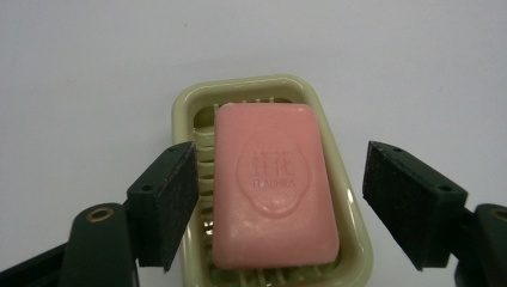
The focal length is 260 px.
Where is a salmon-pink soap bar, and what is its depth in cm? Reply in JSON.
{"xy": [275, 231], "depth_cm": 10.3}
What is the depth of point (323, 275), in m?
0.113
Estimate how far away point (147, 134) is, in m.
0.173
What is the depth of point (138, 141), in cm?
17.0
